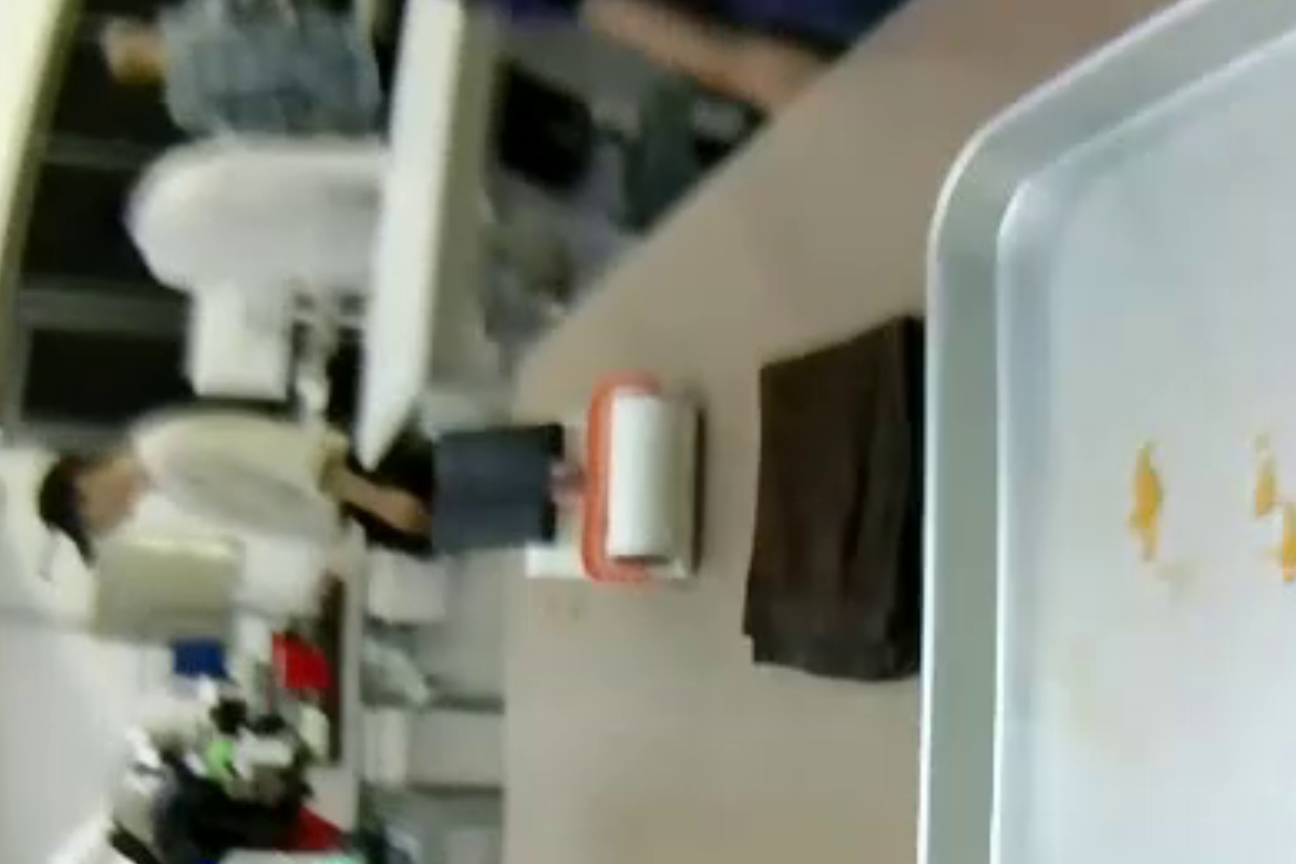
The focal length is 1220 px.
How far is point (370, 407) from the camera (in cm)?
211.1
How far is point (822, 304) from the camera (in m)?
0.647
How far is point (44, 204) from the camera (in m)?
4.648
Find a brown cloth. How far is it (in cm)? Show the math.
Pixel: (842, 440)
Edges: (831, 675), (838, 343)
Apparent size = sqrt((838 - 831)^2 + (675 - 343)^2) = 332 px
Real size: about 16.7 cm
Depth = focal length * real size / apparent size = 1220 * 16.7 / 332 = 61.4 cm
